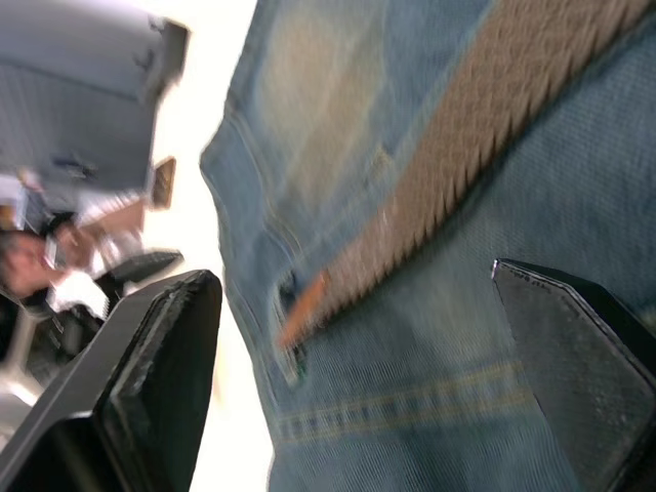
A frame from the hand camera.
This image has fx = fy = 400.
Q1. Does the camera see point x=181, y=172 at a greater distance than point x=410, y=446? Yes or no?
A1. yes

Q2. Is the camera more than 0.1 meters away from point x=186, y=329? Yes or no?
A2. no

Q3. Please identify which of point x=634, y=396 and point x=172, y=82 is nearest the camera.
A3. point x=634, y=396

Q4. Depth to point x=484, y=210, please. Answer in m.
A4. ~0.108 meters

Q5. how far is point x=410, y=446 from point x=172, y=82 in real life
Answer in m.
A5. ~0.771 meters

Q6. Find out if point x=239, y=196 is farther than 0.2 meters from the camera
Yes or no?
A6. yes

